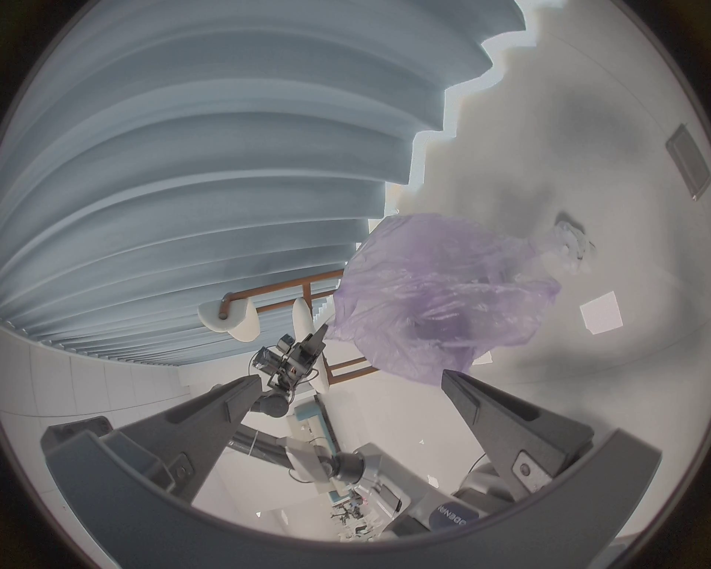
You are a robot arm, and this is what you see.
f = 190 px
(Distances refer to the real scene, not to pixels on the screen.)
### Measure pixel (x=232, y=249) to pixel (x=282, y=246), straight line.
about 193 mm

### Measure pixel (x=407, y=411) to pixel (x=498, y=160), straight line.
about 1081 mm

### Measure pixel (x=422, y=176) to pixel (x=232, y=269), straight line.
about 864 mm

